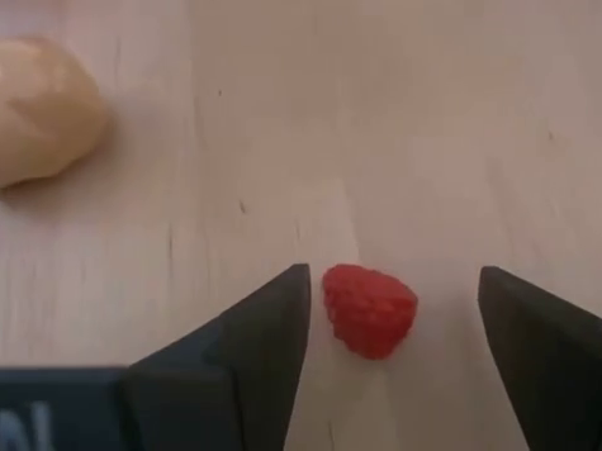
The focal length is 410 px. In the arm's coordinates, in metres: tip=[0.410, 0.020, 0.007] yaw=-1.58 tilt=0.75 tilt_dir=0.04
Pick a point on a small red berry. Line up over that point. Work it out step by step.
Small red berry: at (371, 309)
Where the gripper would land: (400, 291)
Offset right in the image ~ -0.007 m
Offset up in the image ~ -0.005 m
Image right, in the arm's axes = (cos(yaw), sin(yaw)) = (cos(-1.58), sin(-1.58)) = (-0.009, -1.000)
Image up, in the arm's axes = (-sin(yaw), cos(yaw)) = (1.000, -0.009)
Move = offset right * image right + offset up * image up = -0.007 * (-0.009, -1.000) + (-0.005) * (1.000, -0.009) = (-0.005, 0.007) m
Goal = tip + move = (0.410, 0.020) + (-0.005, 0.007) = (0.405, 0.027) m
Length of the move = sqrt((-0.005)**2 + 0.007**2) = 0.009 m
Already lined up (within 0.02 m)? 0.009 < 0.02, so yes
